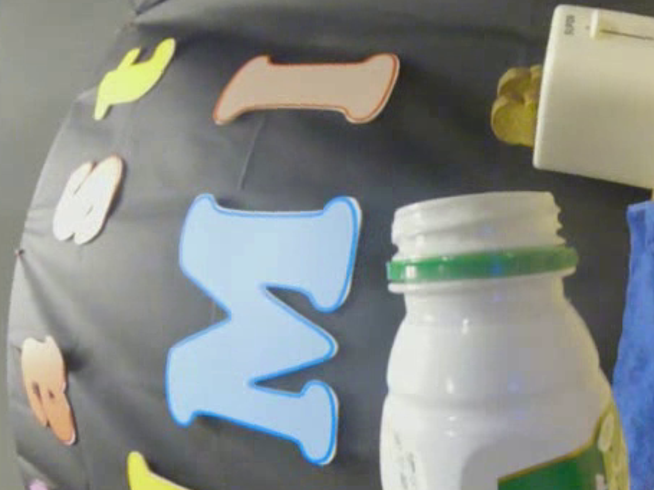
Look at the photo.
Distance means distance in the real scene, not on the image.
Measure how far the point at x=424, y=35 and the point at x=315, y=469 are from each other.
Around 784 mm

For the point at x=140, y=167 and the point at x=607, y=415, which is farther from the camera?
The point at x=140, y=167

Does the point at x=315, y=469 lie farther from the camera than the point at x=623, y=211? Answer yes or no.
Yes

